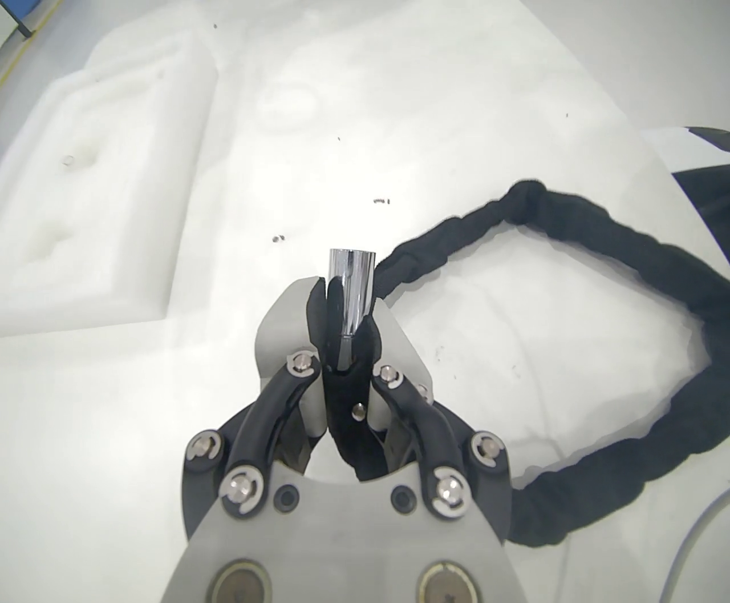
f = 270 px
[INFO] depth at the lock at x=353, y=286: 11 centimetres
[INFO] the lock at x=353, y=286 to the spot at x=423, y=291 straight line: 7 centimetres
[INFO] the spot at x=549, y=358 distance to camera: 14 centimetres
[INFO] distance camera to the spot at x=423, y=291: 17 centimetres
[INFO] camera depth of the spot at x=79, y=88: 28 centimetres
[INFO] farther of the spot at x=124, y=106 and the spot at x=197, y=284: the spot at x=124, y=106
